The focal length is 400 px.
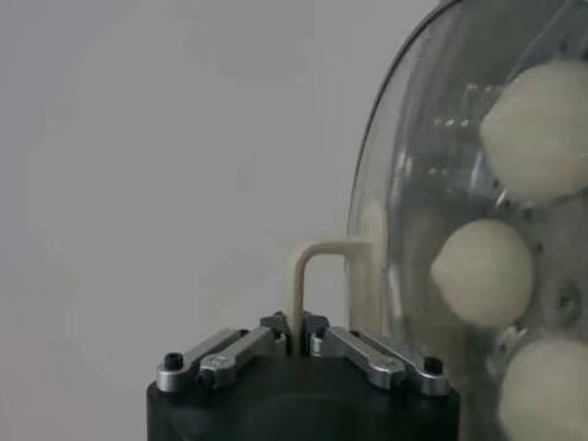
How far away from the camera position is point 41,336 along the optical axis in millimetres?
485

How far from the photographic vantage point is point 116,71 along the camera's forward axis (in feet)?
1.617

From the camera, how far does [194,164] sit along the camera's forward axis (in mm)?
501

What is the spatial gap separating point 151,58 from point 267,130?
0.175 metres

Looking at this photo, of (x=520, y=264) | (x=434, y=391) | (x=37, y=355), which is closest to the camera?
(x=434, y=391)

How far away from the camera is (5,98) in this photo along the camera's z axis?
0.481 m

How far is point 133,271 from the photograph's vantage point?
0.496 m

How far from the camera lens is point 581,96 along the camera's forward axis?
20.1cm

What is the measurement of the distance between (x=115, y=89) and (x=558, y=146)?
48.1 cm

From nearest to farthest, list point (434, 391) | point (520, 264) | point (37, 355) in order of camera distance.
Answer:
point (434, 391) → point (520, 264) → point (37, 355)

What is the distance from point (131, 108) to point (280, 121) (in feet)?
0.631

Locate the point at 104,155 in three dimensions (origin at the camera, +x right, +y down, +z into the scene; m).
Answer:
(-0.242, -0.083, 0.492)

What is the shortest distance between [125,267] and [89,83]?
0.787 feet

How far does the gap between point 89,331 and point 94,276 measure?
0.071 metres

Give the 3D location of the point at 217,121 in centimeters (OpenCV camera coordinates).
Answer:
(-9.9, -12.6, 50.1)

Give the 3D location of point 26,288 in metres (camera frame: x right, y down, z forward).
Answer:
(-0.341, 0.086, 0.484)

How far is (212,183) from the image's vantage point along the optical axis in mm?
504

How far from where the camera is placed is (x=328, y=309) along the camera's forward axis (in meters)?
0.521

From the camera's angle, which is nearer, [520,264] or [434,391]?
[434,391]

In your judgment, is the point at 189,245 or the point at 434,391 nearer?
the point at 434,391

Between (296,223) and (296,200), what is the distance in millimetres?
30

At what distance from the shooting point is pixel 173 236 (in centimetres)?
50.0
